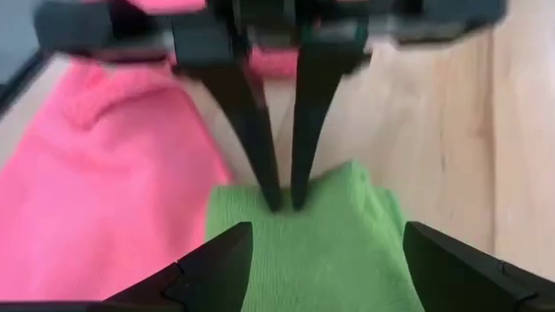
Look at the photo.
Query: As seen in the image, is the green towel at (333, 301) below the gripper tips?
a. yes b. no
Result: a
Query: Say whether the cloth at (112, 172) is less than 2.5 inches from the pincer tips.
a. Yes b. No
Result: b
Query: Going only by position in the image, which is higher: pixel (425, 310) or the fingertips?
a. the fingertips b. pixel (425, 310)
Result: a
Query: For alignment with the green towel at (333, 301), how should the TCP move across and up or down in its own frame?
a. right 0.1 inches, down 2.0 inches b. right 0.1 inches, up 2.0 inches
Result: a
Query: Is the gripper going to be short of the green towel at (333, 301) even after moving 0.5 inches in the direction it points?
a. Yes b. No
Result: a
